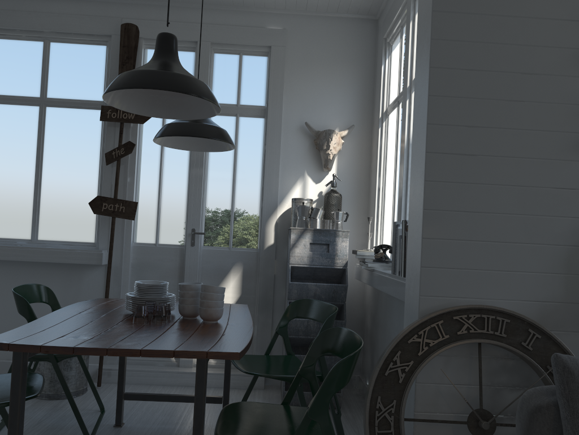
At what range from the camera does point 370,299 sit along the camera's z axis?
4.65 m

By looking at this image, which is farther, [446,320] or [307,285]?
[307,285]

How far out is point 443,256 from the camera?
259 centimetres

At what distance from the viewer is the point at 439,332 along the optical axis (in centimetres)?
250

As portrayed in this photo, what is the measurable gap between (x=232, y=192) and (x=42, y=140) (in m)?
1.92

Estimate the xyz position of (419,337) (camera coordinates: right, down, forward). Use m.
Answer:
(0.65, 0.55, 2.50)

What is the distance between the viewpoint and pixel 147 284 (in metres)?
2.98

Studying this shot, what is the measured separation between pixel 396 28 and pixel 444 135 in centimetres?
210

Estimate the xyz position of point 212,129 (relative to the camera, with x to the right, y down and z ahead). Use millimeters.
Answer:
(-581, -731, 3799)

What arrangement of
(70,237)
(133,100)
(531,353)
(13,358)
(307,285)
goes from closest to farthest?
(13,358) → (531,353) → (133,100) → (307,285) → (70,237)

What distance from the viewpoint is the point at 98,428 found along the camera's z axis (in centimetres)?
358

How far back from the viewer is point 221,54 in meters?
4.99

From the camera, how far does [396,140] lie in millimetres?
4183

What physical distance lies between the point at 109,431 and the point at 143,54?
136 inches

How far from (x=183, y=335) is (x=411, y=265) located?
1.26 m

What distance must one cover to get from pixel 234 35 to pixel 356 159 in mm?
1704

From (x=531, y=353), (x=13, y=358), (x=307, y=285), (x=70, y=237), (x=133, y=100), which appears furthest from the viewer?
(x=70, y=237)

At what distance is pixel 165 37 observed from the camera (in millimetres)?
2791

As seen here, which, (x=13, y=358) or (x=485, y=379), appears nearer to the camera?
(x=13, y=358)

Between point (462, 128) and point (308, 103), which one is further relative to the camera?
point (308, 103)

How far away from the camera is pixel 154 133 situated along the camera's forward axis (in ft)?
16.2

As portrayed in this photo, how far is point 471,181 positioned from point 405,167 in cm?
108

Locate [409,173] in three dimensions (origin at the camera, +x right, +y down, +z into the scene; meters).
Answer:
(0.87, -0.39, 3.64)
